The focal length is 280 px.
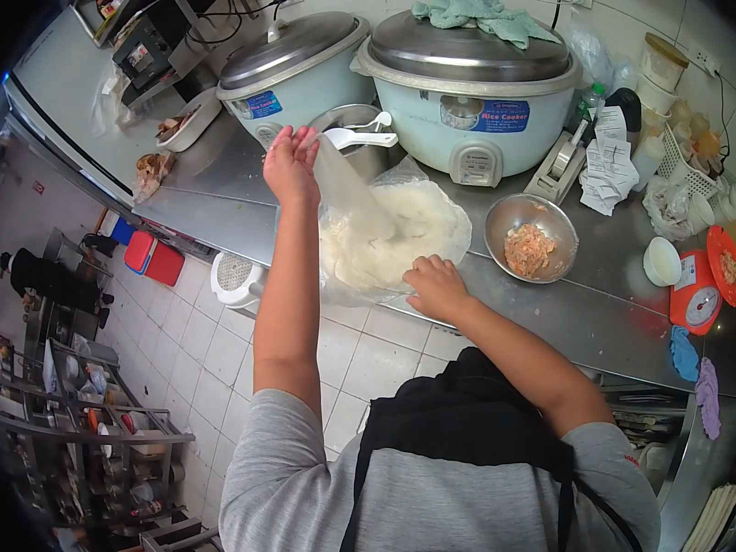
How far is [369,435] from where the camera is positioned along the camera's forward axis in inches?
8.93

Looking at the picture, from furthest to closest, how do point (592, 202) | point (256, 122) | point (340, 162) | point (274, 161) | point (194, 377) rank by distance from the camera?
1. point (194, 377)
2. point (256, 122)
3. point (592, 202)
4. point (340, 162)
5. point (274, 161)

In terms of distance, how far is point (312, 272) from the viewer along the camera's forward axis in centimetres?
34.0

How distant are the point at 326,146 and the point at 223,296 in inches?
37.19

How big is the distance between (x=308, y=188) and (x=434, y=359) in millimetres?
1081

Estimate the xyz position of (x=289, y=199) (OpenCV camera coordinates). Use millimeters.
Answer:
(-93, -89, 314)

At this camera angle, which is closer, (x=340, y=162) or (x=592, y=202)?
(x=340, y=162)

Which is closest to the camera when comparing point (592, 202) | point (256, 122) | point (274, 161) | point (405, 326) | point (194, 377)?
point (274, 161)

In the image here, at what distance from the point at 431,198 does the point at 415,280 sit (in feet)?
0.72

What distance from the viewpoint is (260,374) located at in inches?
11.87

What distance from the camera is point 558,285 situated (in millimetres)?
430

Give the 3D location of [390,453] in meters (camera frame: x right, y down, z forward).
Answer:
(0.017, 0.152, 0.207)

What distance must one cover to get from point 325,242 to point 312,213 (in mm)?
232

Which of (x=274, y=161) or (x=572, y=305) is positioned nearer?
(x=274, y=161)

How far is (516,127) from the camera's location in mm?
370

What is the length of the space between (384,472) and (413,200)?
49.8 cm

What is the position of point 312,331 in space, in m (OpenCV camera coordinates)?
(-0.068, 0.067, 0.335)

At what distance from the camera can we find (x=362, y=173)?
0.58m

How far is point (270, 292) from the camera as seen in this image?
318 mm

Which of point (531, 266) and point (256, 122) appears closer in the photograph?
point (531, 266)

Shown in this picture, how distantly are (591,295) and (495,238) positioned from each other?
0.22 m

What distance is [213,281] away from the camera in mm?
1141

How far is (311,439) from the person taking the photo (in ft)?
0.79
